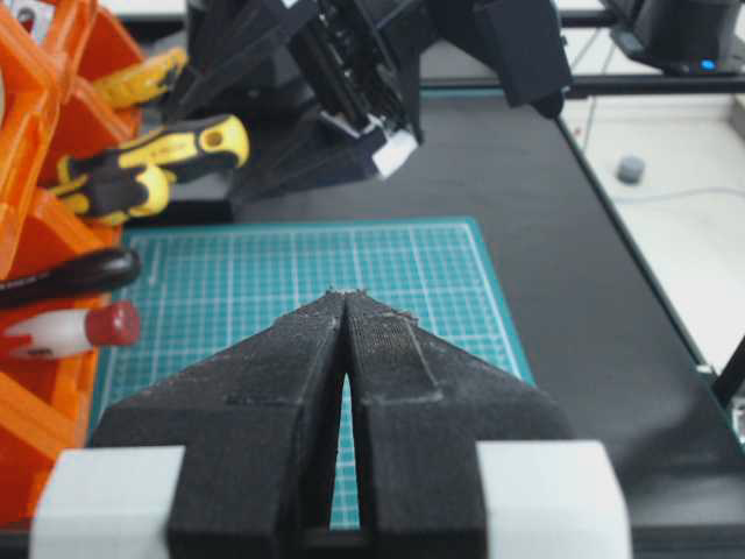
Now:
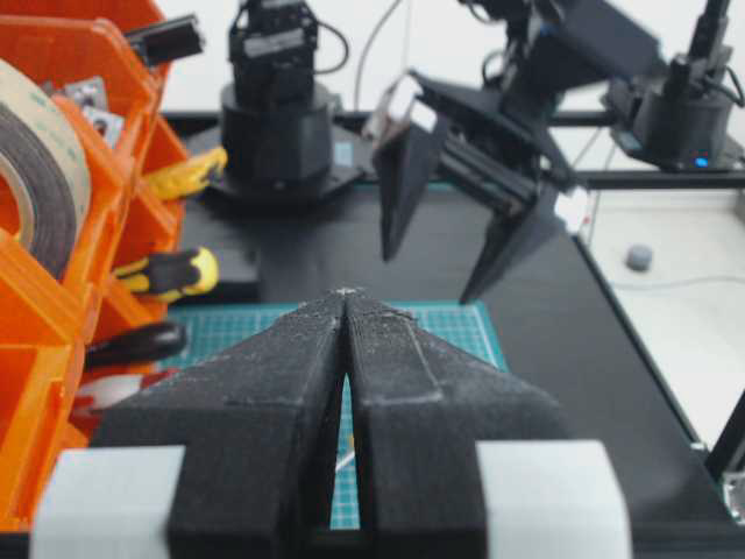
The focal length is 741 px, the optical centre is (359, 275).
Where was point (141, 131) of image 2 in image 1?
[77, 22]
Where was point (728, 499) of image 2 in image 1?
[736, 424]
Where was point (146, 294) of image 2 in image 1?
[87, 215]
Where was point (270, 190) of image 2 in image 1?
[243, 99]
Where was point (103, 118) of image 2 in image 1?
[29, 7]
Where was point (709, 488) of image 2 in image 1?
[717, 414]
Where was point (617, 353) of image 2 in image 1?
[618, 271]
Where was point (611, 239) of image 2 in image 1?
[602, 150]
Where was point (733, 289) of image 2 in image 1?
[726, 201]
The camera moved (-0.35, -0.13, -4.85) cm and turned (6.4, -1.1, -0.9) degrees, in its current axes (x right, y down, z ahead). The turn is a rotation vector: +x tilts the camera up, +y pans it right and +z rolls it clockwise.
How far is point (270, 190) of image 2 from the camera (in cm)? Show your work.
Match in image 1: (243, 99)
Lens distortion: small
Corrected for the turn = (243, 99) rotated by (-6.4, 1.1, 0.9) degrees = (262, 183)
Parallax in x = 262 - 270 = -8 px, too small to triangulate
Estimated depth ~ 77.5 cm
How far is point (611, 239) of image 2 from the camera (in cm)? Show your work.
Match in image 1: (602, 150)
Lens distortion: small
Corrected for the turn = (602, 150) rotated by (-6.4, 1.1, 0.9) degrees = (616, 237)
Parallax in x = 616 - 611 = 5 px, too small to triangulate
Estimated depth ~ 214.0 cm
